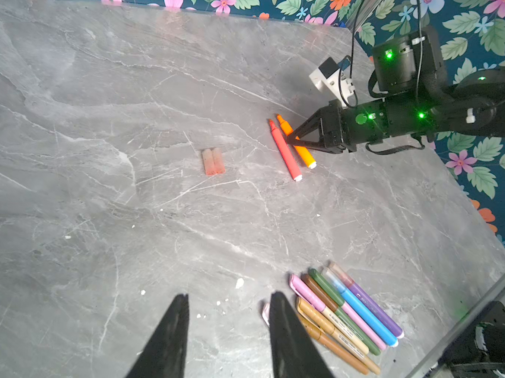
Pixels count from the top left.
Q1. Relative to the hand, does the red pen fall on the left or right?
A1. right

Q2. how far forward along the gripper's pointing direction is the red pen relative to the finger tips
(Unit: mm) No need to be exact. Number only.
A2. 364

